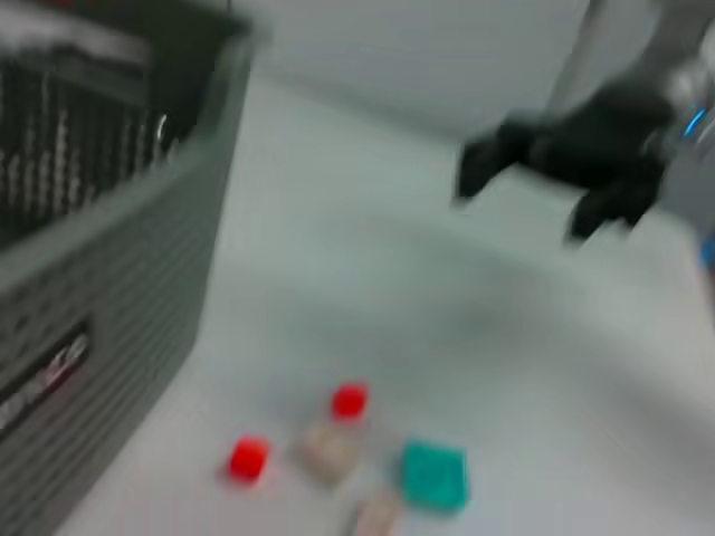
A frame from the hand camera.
The camera depth at point (673, 238) is 73.4cm.
The estimated depth of point (472, 212) from the camera is 66.5cm.
Point (497, 431) is at a depth of 40.6cm.
Point (526, 290) has a depth from the camera of 56.0cm.
In camera coordinates, point (348, 423) has a depth of 38.2cm.
Point (497, 457) appears at a camera distance of 38.9cm.
The camera is separated from point (350, 501) by 33.7cm.
